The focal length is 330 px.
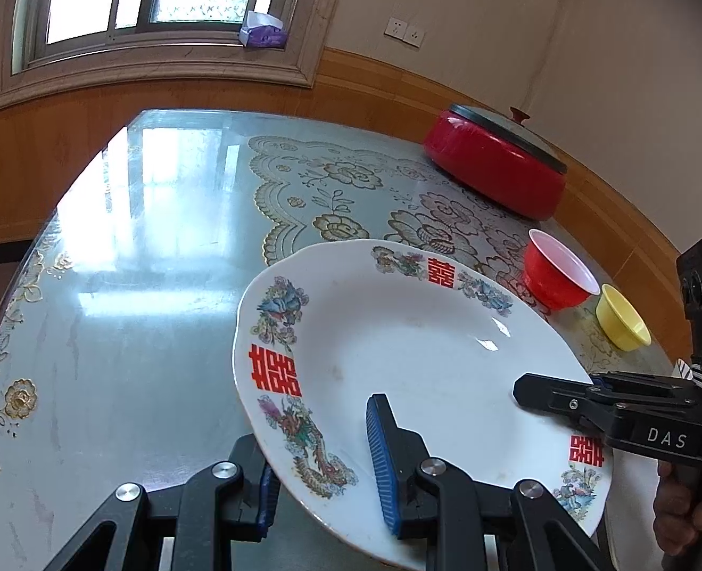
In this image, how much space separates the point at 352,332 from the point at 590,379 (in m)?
0.143

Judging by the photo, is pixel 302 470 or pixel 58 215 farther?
pixel 58 215

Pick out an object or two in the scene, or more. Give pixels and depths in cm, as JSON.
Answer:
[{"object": "table", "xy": [127, 288], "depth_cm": 18.6}, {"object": "white plate", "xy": [415, 352], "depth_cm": 16.0}]

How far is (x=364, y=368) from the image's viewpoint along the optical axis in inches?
5.59

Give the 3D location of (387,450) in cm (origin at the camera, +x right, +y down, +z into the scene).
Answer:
(1.1, 4.6, 8.4)

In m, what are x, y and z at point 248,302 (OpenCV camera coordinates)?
(-0.038, 0.006, 0.118)

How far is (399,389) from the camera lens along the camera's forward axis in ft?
0.466

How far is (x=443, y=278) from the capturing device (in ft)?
0.621

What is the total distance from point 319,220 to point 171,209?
0.144 m

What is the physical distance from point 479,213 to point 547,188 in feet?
0.660

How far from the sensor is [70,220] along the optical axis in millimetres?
216

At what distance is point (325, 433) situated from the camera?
3.97 inches

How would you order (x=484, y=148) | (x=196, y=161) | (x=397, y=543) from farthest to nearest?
(x=484, y=148) → (x=196, y=161) → (x=397, y=543)

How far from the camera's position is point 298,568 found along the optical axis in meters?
0.102

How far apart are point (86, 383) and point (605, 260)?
5.341 ft

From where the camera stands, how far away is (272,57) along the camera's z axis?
98.3 centimetres

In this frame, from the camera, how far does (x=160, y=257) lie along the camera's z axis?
0.218 meters

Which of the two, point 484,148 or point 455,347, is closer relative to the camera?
point 455,347
